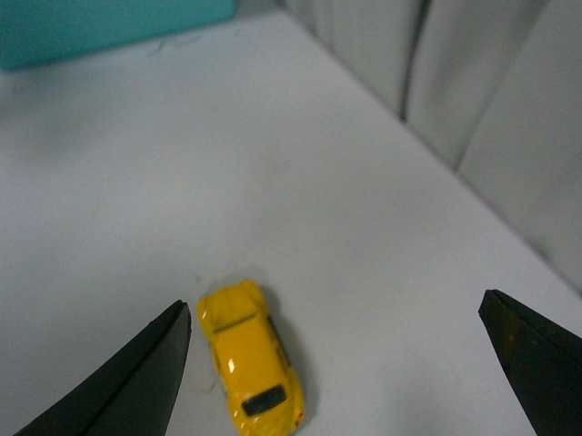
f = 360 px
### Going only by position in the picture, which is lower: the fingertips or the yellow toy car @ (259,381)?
The yellow toy car @ (259,381).

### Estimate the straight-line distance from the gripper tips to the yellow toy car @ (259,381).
13 cm.

